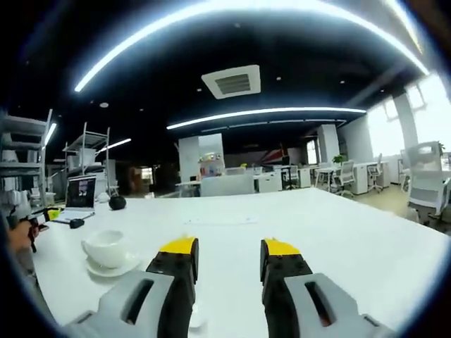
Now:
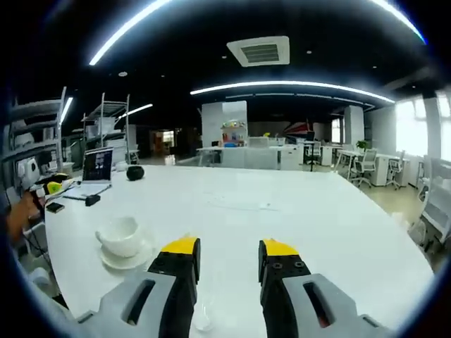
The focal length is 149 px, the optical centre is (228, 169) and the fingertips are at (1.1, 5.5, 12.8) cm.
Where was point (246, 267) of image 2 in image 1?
[235, 273]
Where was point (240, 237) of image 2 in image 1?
[226, 249]
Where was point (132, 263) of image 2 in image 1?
[118, 272]
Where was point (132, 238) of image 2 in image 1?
[117, 246]
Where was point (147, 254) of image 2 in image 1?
[132, 266]
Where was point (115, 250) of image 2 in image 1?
[100, 258]
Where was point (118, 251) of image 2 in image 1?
[104, 260]
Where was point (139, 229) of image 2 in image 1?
[124, 240]
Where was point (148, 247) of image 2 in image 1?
[133, 260]
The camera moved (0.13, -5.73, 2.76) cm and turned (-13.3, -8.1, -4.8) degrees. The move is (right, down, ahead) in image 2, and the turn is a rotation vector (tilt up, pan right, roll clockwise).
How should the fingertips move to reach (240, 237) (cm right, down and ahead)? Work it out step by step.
In image 1: (226, 249)
Lens distortion: small
Without the rotation = (226, 249) rotated by (13.3, 8.1, 4.8) degrees = (242, 209)
Parallax in y = 209 - 237 = -28 px
Pixels from centre = 209 - 169 = 40 px
Depth = (focal length × move down - pixels from centre × move ahead) / parallax = (149 × (-5.73) - 40 × 2.76) / (-28) = (-853.77 - 110.4) / (-28) = -964.17 / (-28) = 34.4 cm
Right of the camera ≈ 2.9 cm
Down from the camera ≈ 16.9 cm
From the fingertips = (right, down, depth) - fingertips = (2.9, 16.9, 34.4) - (1.1, 5.5, 12.8) = (1.8, 11.4, 21.6) cm
Would the fingertips close on that exact spot? no
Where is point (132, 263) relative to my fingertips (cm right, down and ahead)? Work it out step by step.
In image 1: (118, 272)
Lens distortion: large, but it has little effect on this depth
Without the rotation = (118, 272) rotated by (13.3, 8.1, 4.8) degrees = (152, 215)
Parallax in y = 215 - 263 = -48 px
Pixels from centre = 215 - 169 = 46 px
Depth = (focal length × move down - pixels from centre × move ahead) / parallax = (149 × (-5.73) - 46 × 2.76) / (-48) = (-853.77 - 126.96) / (-48) = -980.73 / (-48) = 20.4 cm
Right of the camera ≈ -18.9 cm
Down from the camera ≈ 18.4 cm
From the fingertips = (right, down, depth) - fingertips = (-18.9, 18.4, 20.4) - (1.1, 5.5, 12.8) = (-20.0, 12.9, 7.6) cm
Would the fingertips close on that exact spot? no
